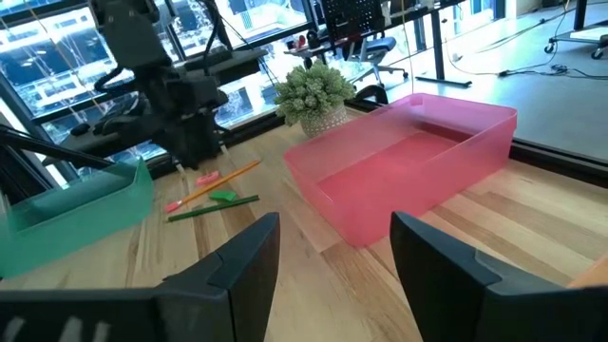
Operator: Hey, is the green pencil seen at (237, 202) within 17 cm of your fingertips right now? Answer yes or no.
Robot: No.
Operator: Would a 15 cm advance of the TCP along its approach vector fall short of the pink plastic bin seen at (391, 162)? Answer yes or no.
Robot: Yes.
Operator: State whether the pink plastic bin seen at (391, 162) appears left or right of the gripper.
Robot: Right.
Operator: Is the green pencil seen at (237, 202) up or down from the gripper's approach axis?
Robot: Down.
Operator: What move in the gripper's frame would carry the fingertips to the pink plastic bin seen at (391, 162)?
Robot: 11.3 cm right / 9.6 cm down / 34.9 cm forward.
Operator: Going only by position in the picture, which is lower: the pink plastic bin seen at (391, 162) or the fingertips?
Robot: The fingertips.
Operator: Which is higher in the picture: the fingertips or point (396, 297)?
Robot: The fingertips.
